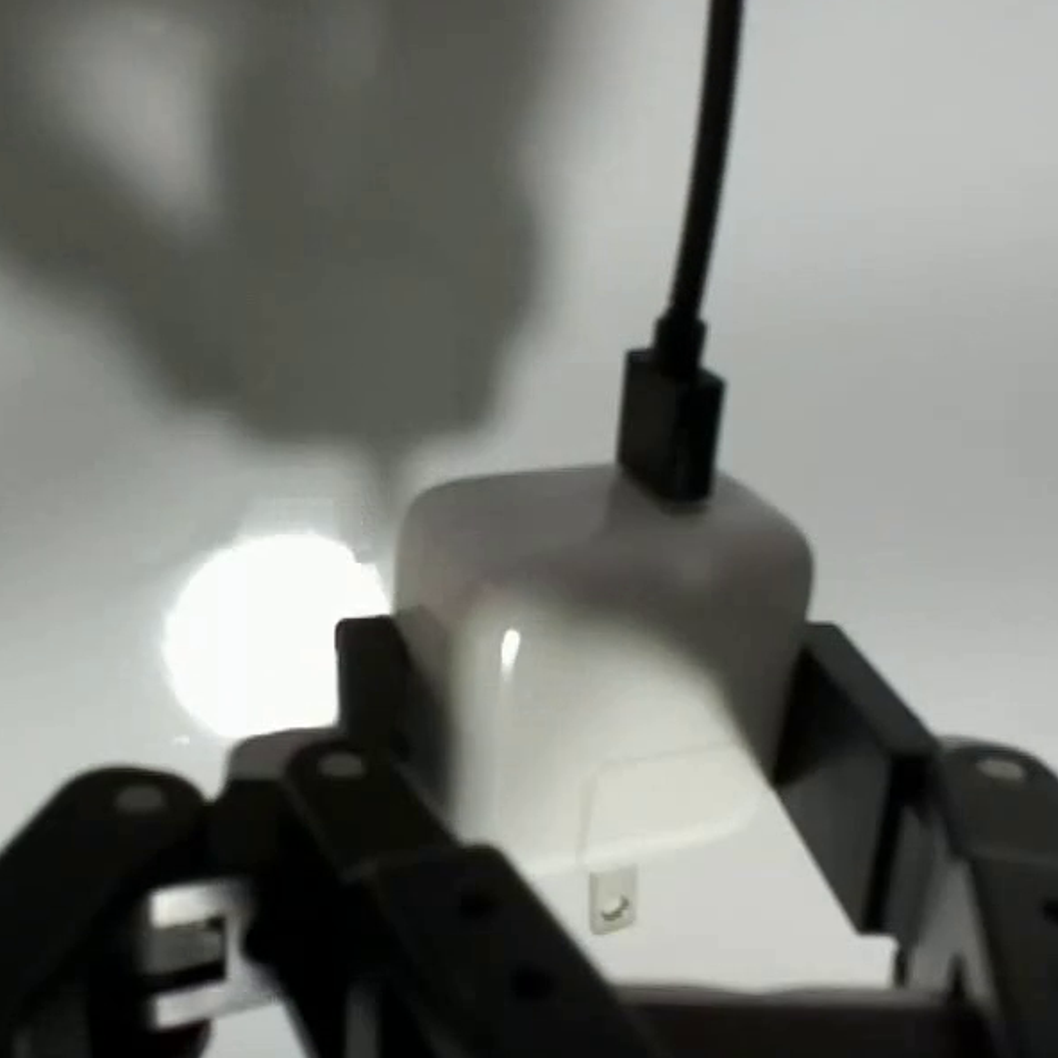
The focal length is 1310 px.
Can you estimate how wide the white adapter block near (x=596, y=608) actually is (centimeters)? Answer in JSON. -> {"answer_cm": 4.6}
